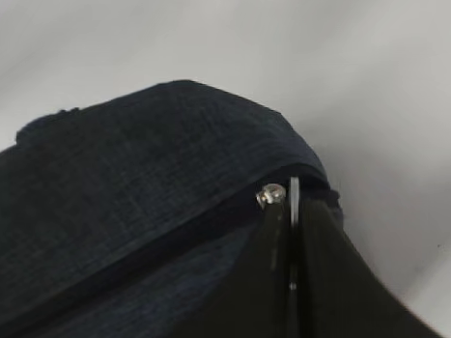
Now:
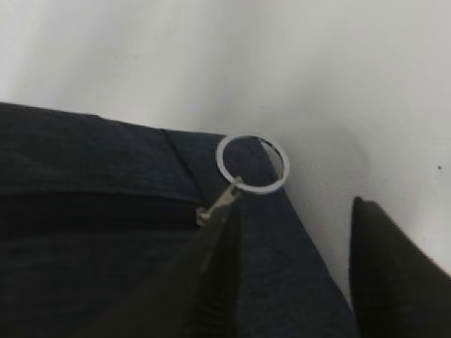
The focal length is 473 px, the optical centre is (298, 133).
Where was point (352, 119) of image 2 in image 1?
[384, 134]
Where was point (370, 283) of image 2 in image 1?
on the gripper
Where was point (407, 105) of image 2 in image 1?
[430, 138]
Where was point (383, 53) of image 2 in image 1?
[419, 93]
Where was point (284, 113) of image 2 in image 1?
[323, 110]
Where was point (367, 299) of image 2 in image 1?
on the gripper
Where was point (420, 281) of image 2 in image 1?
on the gripper
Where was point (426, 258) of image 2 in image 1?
on the gripper
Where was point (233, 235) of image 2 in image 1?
on the gripper
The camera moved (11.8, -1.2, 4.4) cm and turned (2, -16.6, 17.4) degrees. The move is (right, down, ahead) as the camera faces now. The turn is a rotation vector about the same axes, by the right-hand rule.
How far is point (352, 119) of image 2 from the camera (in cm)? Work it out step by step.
Match in image 1: (384, 134)
Lens distortion: small
Without the rotation = (384, 134) rotated by (-2, 16.6, -17.4) degrees = (534, 101)
Disparity in x = 534 − 352 = 182 px
Pixels from centre = 534 − 298 = 236 px
Depth = (focal length × move right − pixels from centre × move ahead) ÷ disparity = (473 × 11.8 − 236 × 4.4) ÷ 182 = (5581.4 − 1038.4) ÷ 182 = 4543 ÷ 182 = 25.0 cm
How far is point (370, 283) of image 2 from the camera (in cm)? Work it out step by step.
Match in image 1: it moves with the camera, so can't triangulate
Estimated depth ≈ 10.0 cm
